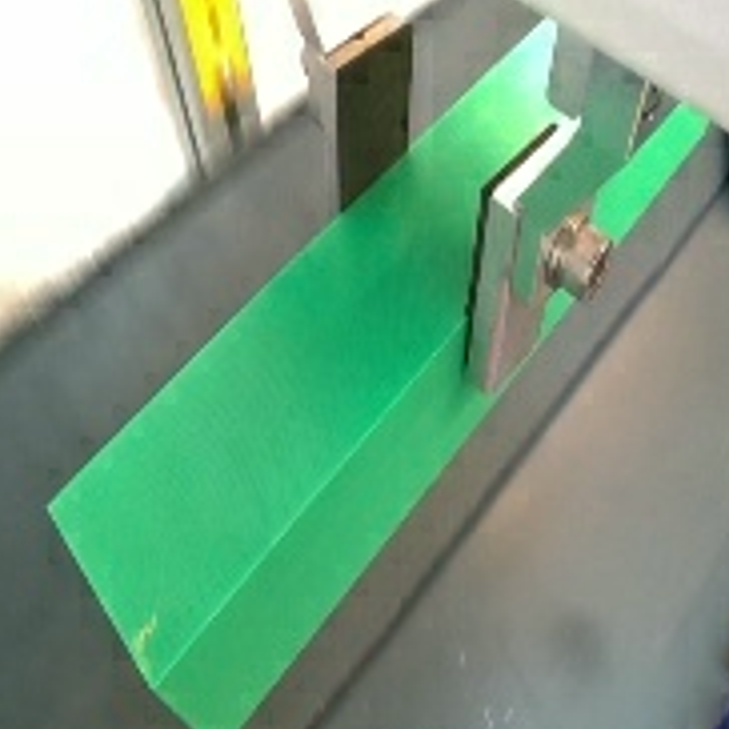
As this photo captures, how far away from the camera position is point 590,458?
1.305ft

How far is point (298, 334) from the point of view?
0.465ft

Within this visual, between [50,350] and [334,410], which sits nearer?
[334,410]

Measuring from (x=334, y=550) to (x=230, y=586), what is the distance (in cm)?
3.0

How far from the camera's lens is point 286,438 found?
129mm

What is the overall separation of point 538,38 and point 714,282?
0.347 meters

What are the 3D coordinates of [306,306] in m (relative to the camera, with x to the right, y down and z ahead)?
(-0.013, -0.010, 0.146)

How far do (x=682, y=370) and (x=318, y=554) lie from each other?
0.373 meters

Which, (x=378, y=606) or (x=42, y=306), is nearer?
(x=42, y=306)

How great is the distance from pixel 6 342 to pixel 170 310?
70mm

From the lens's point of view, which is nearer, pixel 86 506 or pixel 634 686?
pixel 86 506

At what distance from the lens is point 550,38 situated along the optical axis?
0.618 ft

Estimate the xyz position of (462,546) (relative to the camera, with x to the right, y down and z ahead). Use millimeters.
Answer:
(60, 83, 376)

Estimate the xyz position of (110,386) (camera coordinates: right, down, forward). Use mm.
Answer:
(-116, 8, 291)

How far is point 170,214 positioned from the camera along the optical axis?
0.317 meters

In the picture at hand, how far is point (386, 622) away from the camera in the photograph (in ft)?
1.136

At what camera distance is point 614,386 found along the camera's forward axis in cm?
42.3

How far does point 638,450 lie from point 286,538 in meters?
0.338

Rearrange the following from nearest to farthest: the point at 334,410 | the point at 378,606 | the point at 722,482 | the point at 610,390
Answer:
the point at 334,410 → the point at 378,606 → the point at 722,482 → the point at 610,390

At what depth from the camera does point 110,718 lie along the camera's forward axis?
28.4 centimetres

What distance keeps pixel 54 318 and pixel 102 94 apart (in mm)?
102

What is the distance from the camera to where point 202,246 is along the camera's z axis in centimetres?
31.6

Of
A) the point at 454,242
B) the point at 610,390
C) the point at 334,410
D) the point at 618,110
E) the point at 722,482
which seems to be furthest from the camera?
the point at 610,390
